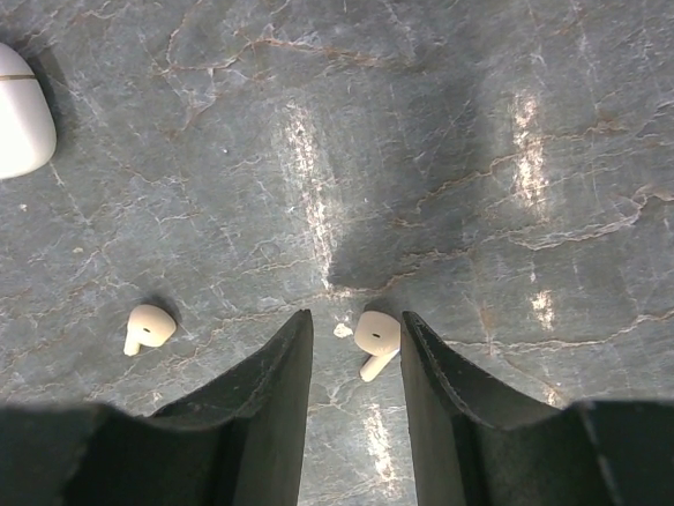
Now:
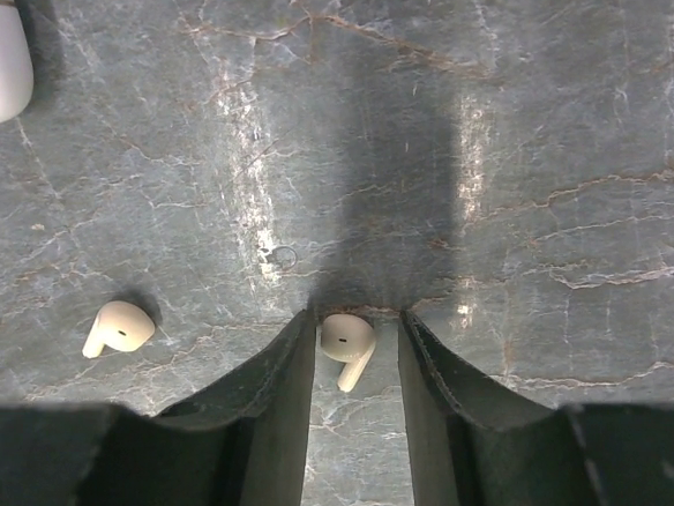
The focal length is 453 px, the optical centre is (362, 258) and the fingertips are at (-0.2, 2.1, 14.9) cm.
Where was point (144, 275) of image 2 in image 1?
[162, 280]
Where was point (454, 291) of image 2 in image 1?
[421, 265]
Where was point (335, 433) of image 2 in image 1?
[342, 410]
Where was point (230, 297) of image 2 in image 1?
[231, 292]
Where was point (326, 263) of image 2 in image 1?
[304, 253]
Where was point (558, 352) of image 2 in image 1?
[534, 315]
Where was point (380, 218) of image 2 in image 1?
[342, 206]
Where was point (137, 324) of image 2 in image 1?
[160, 322]
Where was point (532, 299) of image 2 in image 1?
[497, 265]
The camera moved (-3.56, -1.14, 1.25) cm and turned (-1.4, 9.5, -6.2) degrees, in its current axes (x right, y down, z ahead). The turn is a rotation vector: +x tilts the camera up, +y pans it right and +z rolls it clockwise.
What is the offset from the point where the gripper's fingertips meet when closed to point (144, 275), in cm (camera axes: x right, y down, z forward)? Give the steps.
Match in image 1: (162, 280)
Lens distortion: small
Without the rotation = (162, 280) rotated by (1.4, -9.5, 6.2) degrees = (64, 242)
Disparity in x = 64 - 144 = -80 px
Pixels from centre = 64 - 362 = -298 px
Depth = (focal length · move right - pixels from centre · move ahead) / disparity = (453 · (-3.56) - (-298) · 1.25) / (-80) = (-1612.68 - (-372.5)) / (-80) = -1240.18 / (-80) = 15.5 cm
Right of the camera = (x - centre x) · depth / focal length = (144 - 362) · 15.5 / 453 = -7.5 cm
Down from the camera = (y - centre y) · depth / focal length = (275 - 258) · 15.5 / 453 = 0.6 cm
Offset = (right, down, depth) - fingertips = (-7.5, 0.6, 15.5) - (-0.2, 2.1, 14.9) = (-7.3, -1.5, 0.6) cm
Would closing now pinch that exact spot? no
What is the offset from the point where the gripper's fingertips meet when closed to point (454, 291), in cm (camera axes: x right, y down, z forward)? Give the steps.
Match in image 1: (421, 265)
Lens distortion: small
Without the rotation = (421, 265) rotated by (1.4, -9.5, 6.2) degrees = (345, 256)
Disparity in x = 345 - 454 = -109 px
Pixels from centre = 345 - 362 = -17 px
Depth = (focal length · move right - pixels from centre · move ahead) / disparity = (453 · (-3.56) - (-17) · 1.25) / (-109) = (-1612.68 - (-21.25)) / (-109) = -1591.43 / (-109) = 14.6 cm
Right of the camera = (x - centre x) · depth / focal length = (454 - 362) · 14.6 / 453 = 3.0 cm
Down from the camera = (y - centre y) · depth / focal length = (291 - 258) · 14.6 / 453 = 1.1 cm
Offset = (right, down, depth) - fingertips = (3.0, 1.1, 14.6) - (-0.2, 2.1, 14.9) = (3.2, -1.0, -0.3) cm
Would closing now pinch that exact spot? maybe
